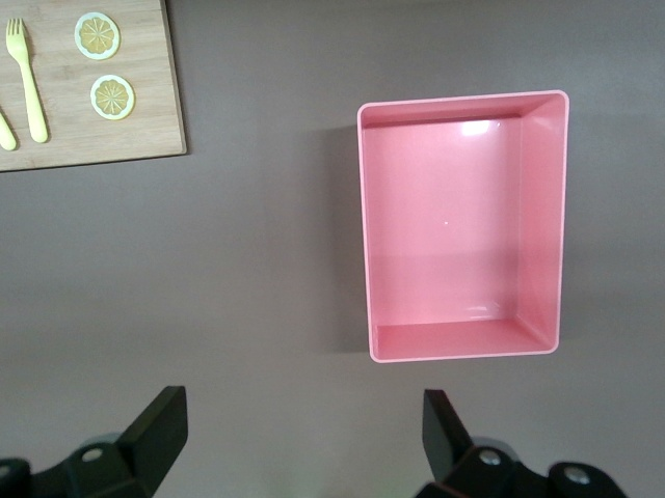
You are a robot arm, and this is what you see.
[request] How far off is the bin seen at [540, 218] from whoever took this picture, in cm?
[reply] 53.0
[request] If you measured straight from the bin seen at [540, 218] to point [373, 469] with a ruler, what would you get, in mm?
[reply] 480
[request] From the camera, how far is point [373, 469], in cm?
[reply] 66.8
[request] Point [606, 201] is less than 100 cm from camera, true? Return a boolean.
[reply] True
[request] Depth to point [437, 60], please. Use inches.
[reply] 21.4
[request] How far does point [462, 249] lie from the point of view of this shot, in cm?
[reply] 59.7
